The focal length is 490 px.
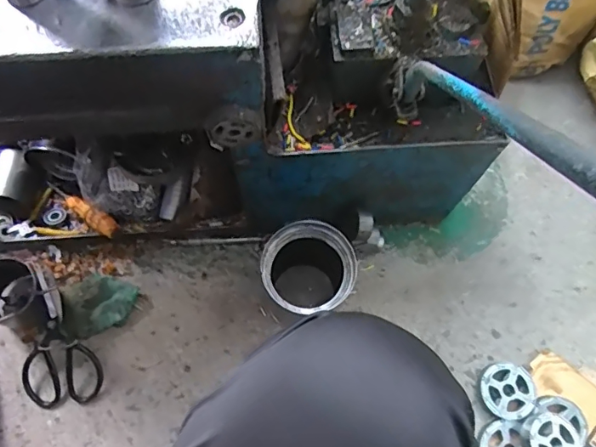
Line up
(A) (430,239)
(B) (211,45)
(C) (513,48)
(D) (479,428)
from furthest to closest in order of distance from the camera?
(A) (430,239), (D) (479,428), (C) (513,48), (B) (211,45)

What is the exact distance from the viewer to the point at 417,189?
679 mm

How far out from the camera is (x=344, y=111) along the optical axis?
597 millimetres

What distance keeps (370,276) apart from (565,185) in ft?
1.25

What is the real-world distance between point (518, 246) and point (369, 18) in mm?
488

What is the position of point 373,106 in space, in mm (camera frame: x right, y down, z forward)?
(94, -145, 606)

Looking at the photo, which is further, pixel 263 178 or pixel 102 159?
pixel 102 159

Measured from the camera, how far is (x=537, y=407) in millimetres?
695

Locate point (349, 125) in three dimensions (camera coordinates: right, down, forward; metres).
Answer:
(0.063, -0.118, 0.591)

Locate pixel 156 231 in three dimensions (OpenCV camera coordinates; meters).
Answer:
(-0.225, 0.013, 0.776)

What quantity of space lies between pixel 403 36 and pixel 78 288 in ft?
1.92

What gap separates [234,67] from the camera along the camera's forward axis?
0.41 metres

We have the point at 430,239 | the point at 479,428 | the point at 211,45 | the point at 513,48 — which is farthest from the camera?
the point at 430,239

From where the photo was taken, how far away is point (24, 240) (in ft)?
2.53

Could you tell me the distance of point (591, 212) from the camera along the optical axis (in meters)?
0.83

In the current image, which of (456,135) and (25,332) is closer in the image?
(456,135)

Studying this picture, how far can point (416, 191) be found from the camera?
2.250 feet

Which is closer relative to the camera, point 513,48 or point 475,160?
point 513,48

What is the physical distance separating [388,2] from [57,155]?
52.6 centimetres

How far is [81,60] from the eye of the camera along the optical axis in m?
0.40

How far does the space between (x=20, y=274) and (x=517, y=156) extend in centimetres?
85.5

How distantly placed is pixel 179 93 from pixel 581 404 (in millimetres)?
703

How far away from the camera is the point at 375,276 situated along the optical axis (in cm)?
79.0
